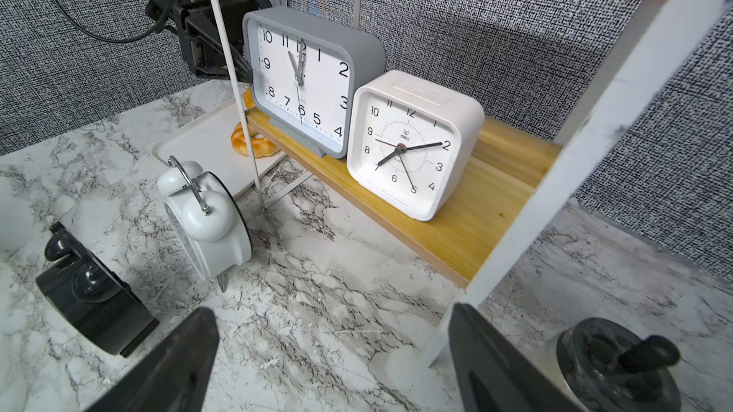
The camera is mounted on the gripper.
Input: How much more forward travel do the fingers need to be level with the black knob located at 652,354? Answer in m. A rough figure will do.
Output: 0.05
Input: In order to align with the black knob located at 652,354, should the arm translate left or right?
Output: right
